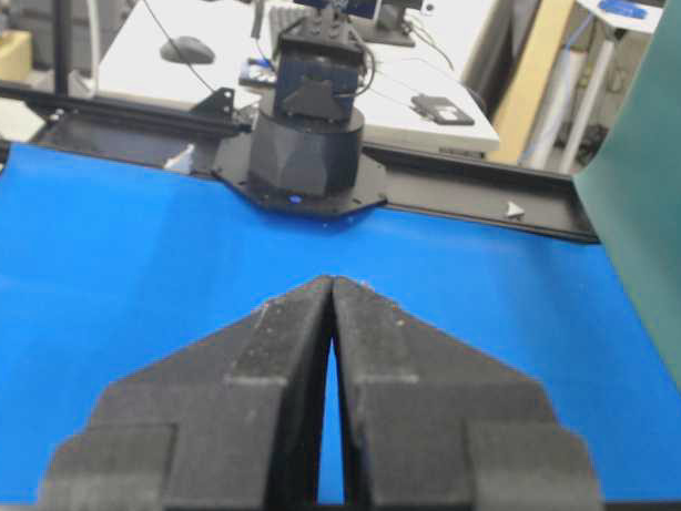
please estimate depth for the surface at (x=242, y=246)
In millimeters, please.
Around 710mm.

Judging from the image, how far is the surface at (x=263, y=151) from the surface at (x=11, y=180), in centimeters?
Around 25.8cm.

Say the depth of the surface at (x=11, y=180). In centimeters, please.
Around 72.0cm.

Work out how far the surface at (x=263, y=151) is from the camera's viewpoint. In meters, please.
Around 0.794m.

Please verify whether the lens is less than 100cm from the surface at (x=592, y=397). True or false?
True.

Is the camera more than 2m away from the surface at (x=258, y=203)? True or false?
False.

